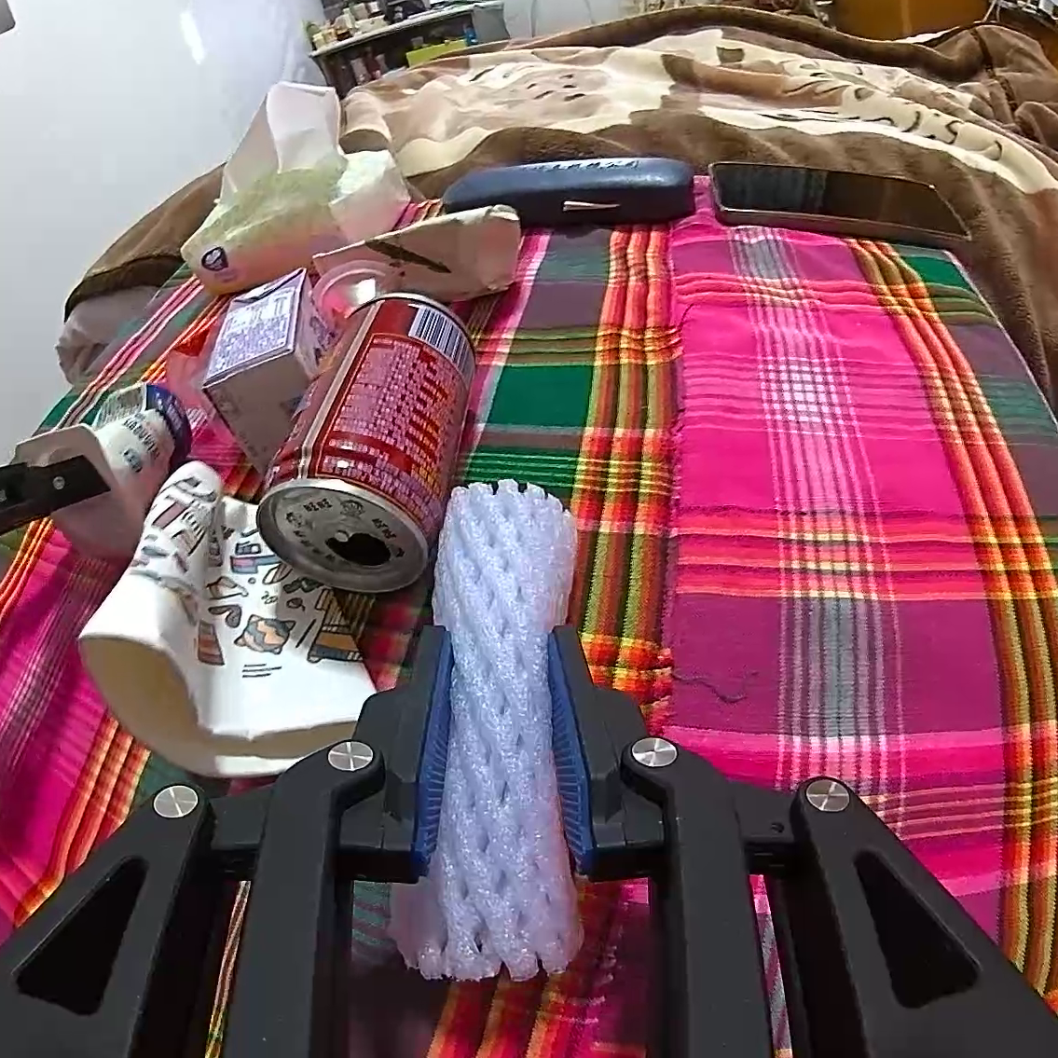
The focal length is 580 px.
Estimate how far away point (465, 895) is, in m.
0.08
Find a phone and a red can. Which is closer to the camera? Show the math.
Phone: pixel (749, 194), depth ≈ 26.5 cm
Red can: pixel (351, 505), depth ≈ 13.7 cm
Depths: 13.7 < 26.5
Closer to the camera: red can
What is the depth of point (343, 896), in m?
0.06
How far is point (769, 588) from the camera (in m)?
0.14
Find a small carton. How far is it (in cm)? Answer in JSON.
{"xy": [268, 350], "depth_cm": 17.7}
